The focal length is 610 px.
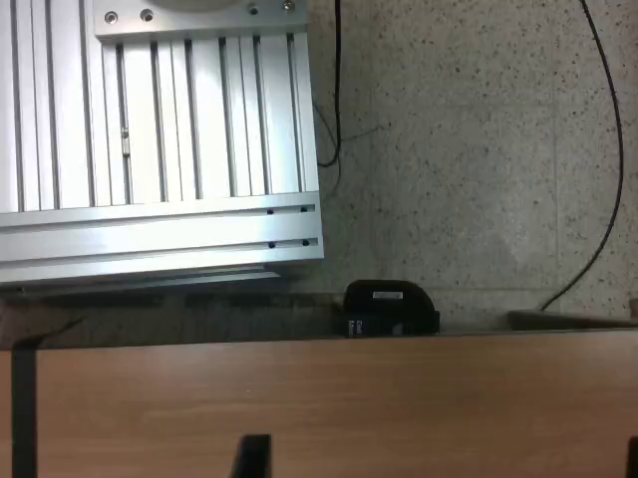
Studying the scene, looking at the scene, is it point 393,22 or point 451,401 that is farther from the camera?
point 393,22

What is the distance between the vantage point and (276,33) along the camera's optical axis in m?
0.545

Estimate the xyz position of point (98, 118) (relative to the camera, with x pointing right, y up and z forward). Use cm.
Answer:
(-19.1, 10.7, 53.5)

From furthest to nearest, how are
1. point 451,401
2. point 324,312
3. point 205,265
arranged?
point 324,312
point 451,401
point 205,265

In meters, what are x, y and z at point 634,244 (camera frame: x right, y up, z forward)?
(0.690, -0.008, 1.343)

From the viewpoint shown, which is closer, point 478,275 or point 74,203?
point 74,203

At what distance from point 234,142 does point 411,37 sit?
92.7 cm

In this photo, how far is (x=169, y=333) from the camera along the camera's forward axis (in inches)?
51.64

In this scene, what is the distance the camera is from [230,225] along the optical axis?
0.521m

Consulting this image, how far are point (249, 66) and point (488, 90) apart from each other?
0.929 m

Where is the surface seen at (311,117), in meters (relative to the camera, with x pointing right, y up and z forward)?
(-0.006, 0.111, 0.544)

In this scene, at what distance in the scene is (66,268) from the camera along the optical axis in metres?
0.519

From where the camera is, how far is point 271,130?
540mm

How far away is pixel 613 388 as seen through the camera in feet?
1.926

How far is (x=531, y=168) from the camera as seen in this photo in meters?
1.340

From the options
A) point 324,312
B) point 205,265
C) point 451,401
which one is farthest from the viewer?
point 324,312

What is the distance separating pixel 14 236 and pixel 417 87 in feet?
3.295

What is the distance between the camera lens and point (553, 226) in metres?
1.336

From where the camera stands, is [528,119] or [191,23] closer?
[191,23]

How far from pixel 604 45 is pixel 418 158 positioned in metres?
0.491

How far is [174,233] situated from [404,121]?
0.906m

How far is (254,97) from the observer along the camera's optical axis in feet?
1.781

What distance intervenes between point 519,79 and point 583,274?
1.476ft
